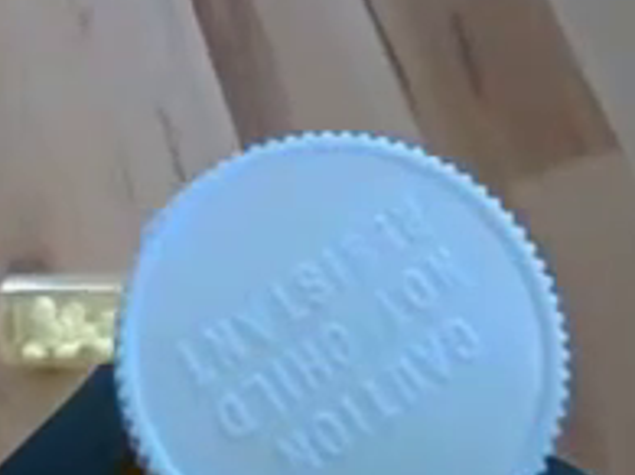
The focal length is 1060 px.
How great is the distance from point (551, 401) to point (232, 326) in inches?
0.82

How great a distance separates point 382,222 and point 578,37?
0.224m

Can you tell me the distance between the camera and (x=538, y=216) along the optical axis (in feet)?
0.869

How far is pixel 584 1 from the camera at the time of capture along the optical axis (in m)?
0.285

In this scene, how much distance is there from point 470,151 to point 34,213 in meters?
0.115

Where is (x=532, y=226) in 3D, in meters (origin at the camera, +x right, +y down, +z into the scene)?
(0.050, -0.003, 0.264)

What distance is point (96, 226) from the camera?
27.4 cm

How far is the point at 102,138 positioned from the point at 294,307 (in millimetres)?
224

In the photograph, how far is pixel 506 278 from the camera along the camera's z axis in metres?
0.071

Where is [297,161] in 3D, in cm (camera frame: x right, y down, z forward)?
(-0.2, -0.5, 7.1)

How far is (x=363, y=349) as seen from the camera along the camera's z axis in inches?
2.71

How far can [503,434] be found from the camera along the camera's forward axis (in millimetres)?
69

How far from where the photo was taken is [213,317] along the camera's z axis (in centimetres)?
6.8

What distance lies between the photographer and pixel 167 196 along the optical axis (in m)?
0.276

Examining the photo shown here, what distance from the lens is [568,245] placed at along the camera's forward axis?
262mm

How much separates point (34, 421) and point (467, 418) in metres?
0.208

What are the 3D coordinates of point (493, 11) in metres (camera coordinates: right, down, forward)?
(0.045, -0.059, 0.286)

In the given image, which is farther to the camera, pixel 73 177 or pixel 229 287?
pixel 73 177

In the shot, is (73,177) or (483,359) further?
(73,177)
